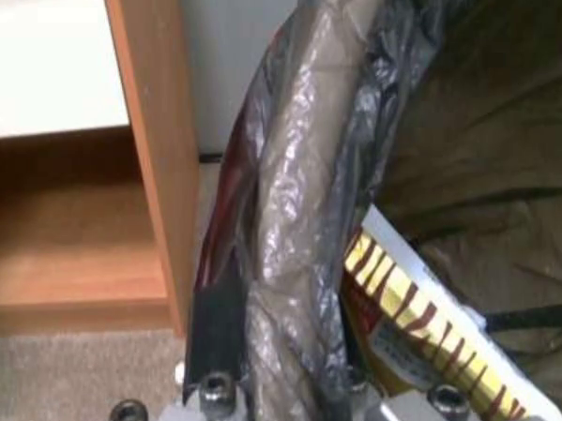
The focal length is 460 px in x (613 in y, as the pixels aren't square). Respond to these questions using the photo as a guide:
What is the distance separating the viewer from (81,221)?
2.316 ft

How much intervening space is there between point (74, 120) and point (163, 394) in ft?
1.028

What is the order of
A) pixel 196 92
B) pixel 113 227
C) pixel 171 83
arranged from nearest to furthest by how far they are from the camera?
pixel 171 83 → pixel 113 227 → pixel 196 92

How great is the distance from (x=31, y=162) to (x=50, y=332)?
0.867ft

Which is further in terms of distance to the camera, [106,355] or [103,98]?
[106,355]

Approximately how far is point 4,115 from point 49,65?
0.235 ft

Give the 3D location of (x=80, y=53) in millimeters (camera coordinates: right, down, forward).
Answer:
(-178, -105, 398)

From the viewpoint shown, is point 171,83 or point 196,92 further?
point 196,92

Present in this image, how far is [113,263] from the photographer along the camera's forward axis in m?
0.655

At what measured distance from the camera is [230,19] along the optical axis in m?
0.739

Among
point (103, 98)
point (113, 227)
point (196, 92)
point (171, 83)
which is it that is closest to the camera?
point (103, 98)

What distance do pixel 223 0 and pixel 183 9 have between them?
6.4 centimetres

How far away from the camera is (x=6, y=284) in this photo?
0.630 m

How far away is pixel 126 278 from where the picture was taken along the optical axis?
2.095 ft

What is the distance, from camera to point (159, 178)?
1.663 feet

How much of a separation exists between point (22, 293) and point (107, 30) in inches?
15.09

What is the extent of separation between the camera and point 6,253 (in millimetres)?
666

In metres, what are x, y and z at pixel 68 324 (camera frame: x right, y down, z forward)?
(-0.319, 0.129, 0.652)

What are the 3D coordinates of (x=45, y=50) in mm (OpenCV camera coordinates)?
(-208, -107, 392)

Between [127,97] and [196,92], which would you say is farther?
[196,92]

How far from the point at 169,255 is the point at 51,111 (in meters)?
0.188

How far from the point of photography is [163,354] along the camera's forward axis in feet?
2.115

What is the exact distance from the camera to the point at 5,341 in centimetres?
65.5
